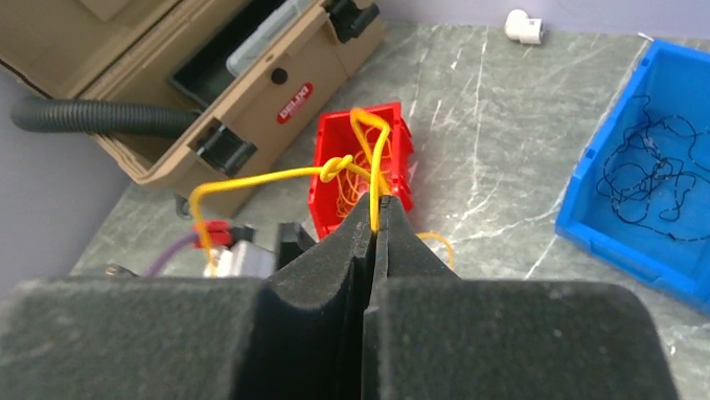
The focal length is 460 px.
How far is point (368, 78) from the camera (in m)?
0.77
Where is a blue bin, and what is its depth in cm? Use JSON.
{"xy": [692, 137], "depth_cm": 55.2}
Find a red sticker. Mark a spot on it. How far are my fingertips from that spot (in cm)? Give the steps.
Where the fingertips would meet: pixel (379, 203), depth ≈ 14.9 cm
Red sticker: pixel (304, 93), depth ≈ 70.1 cm
Ahead = object depth - fingertip depth = 70.1 - 14.9 = 55.2 cm
Right of the fingertips ≈ -13.7 cm
Down from the fingertips ≈ -10.0 cm
Total distance = √(ahead² + right² + down²) = √(55.2² + (-13.7)² + (-10.0)²) = 57.7 cm
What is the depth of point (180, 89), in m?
0.71
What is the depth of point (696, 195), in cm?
51.9
